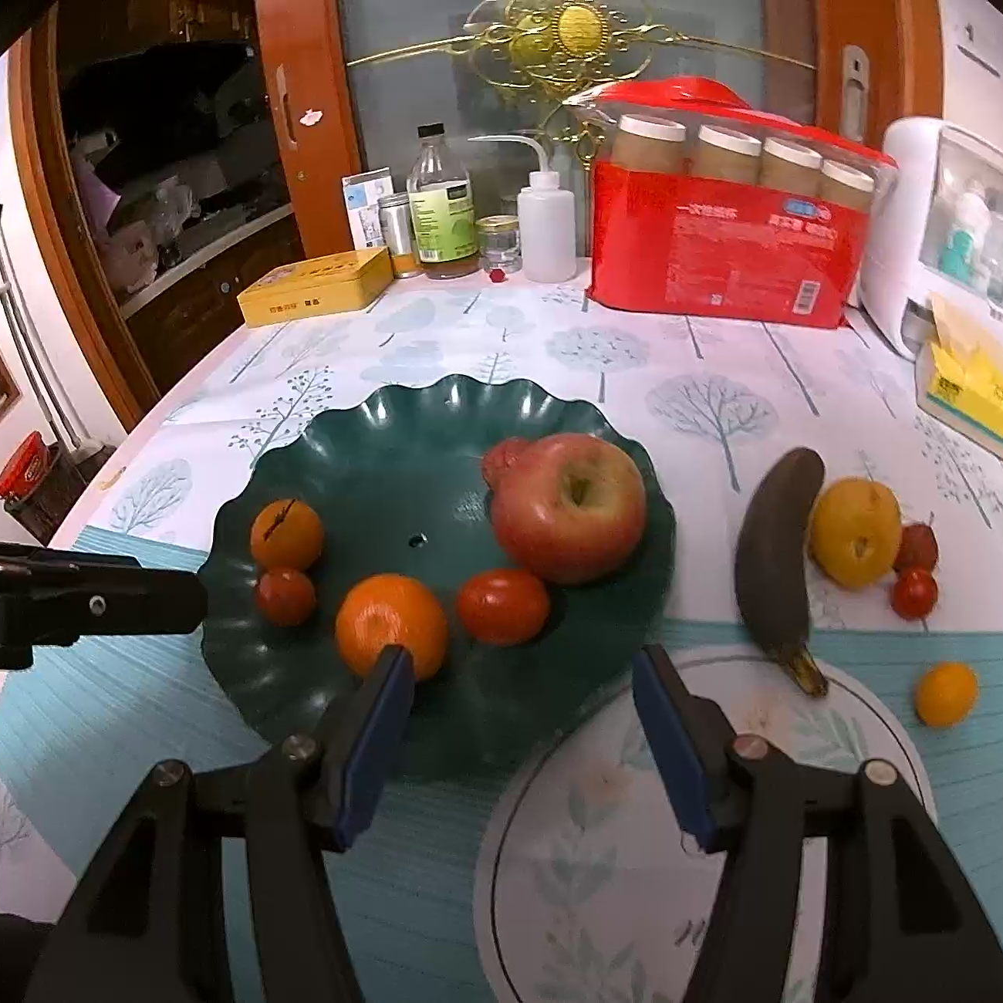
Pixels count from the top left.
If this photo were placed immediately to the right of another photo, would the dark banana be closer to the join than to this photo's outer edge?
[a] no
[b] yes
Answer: [a]
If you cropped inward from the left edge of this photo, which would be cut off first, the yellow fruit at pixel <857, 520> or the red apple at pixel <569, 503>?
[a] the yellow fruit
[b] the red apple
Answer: [b]
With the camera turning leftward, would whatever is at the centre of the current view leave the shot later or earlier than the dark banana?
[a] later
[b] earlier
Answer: [a]
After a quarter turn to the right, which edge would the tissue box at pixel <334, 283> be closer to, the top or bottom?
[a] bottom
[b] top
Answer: [b]
